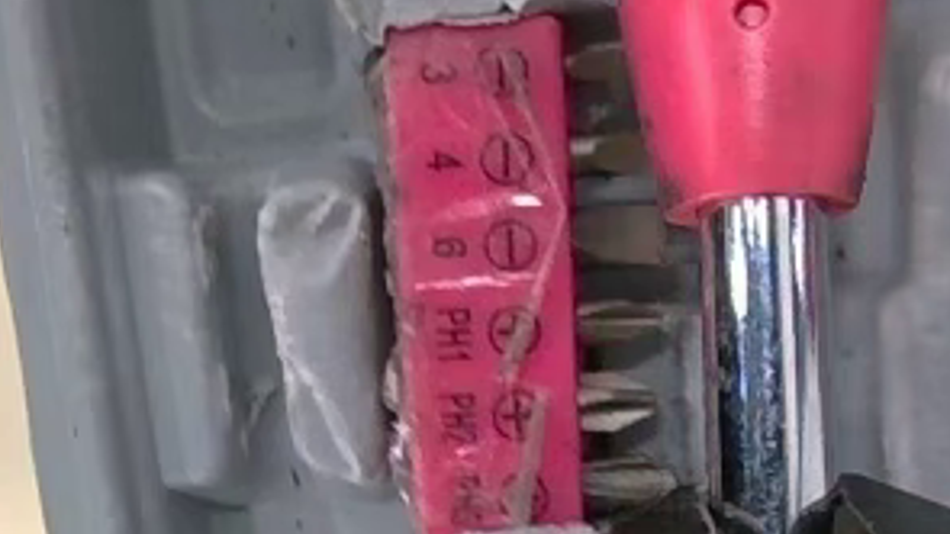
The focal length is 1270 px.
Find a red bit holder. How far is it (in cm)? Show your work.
Pixel: (471, 98)
Edges: (468, 28), (500, 528)
Size in pixels = √((500 − 468)² + (528 − 28)²) = 501 px
Real size ≈ 4.6 cm
Depth = focal length × real size ÷ size in pixels = 1270 × 4.6 ÷ 501 = 11.7 cm
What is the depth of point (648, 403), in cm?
12.2
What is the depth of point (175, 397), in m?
0.12
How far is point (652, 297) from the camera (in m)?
0.12
